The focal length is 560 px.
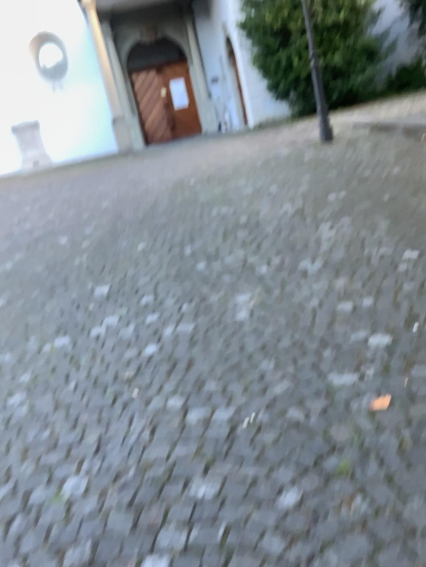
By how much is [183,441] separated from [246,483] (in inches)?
15.4

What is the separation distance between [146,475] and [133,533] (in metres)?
0.27

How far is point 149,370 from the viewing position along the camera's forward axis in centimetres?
286

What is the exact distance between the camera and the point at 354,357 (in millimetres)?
2508

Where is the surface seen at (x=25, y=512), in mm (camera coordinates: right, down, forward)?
(-667, 815, 2017)

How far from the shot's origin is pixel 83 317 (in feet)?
12.5

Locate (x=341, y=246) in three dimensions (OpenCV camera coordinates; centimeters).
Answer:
(91, -26, 396)

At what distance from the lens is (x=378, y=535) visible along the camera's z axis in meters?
1.56

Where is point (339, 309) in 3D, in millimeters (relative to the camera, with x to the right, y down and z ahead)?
(677, 141, 3012)

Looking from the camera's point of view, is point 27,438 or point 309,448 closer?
point 309,448

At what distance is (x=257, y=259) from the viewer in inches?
162

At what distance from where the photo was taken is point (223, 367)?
271cm

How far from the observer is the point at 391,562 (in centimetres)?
147

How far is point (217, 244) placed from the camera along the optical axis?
15.6ft

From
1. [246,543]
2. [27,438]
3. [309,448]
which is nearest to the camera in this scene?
[246,543]

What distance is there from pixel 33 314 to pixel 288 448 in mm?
2616

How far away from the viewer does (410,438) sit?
191 cm

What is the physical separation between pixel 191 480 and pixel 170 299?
192 centimetres

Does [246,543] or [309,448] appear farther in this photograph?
[309,448]

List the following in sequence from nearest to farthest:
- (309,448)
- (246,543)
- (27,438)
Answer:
1. (246,543)
2. (309,448)
3. (27,438)

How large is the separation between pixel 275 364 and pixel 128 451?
0.79 meters

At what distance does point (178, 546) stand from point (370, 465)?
2.18ft
